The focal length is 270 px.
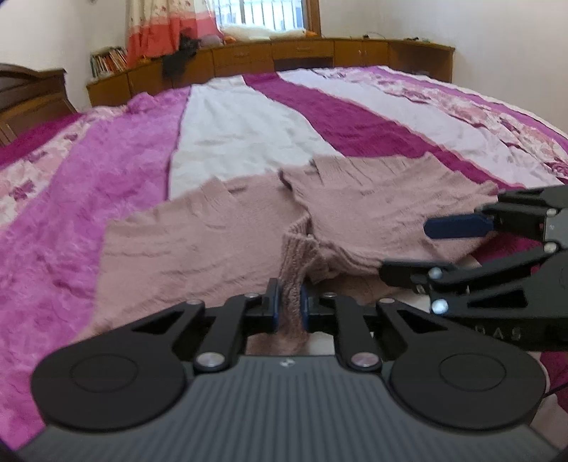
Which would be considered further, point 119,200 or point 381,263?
point 119,200

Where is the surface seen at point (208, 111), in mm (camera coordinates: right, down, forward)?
(-239, -320, 722)

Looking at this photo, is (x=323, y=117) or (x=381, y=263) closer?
(x=381, y=263)

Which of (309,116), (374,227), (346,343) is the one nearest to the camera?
(346,343)

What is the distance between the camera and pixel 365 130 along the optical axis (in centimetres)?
49.1

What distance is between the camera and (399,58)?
2.023 m

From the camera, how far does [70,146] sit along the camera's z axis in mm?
662

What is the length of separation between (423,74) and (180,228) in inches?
103.97

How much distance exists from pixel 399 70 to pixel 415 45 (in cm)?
32.0

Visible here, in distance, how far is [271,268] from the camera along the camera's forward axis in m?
0.192

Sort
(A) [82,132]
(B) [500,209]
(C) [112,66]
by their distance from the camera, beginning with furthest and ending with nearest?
1. (C) [112,66]
2. (A) [82,132]
3. (B) [500,209]

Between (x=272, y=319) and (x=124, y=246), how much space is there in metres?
0.219

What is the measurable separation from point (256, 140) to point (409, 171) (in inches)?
11.12

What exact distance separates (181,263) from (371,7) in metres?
3.472

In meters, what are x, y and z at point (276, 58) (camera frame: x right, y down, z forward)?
(-0.114, -1.458, 2.090)

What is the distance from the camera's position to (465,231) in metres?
0.158

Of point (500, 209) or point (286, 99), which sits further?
point (286, 99)

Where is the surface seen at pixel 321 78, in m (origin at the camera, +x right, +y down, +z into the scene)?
(0.154, -0.658, 1.107)

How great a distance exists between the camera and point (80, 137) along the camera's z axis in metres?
0.655

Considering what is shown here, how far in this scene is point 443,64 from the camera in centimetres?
180.3

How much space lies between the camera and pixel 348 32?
245.3 centimetres

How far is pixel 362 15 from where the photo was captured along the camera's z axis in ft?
7.677

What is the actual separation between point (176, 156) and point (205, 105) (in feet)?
1.531
